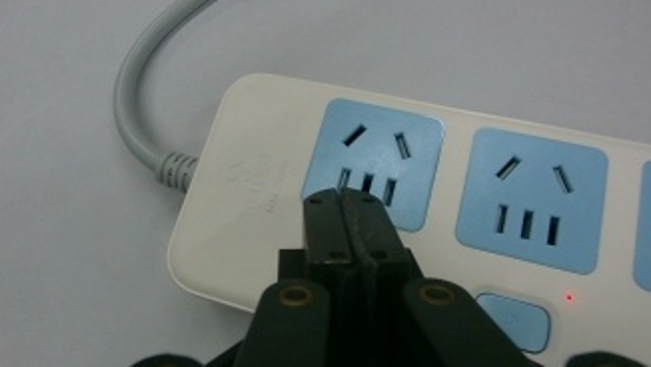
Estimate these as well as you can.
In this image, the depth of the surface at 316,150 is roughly 12.4 cm.
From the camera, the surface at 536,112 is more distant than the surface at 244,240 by 3.7 cm.
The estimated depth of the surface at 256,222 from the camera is 11.9 cm.
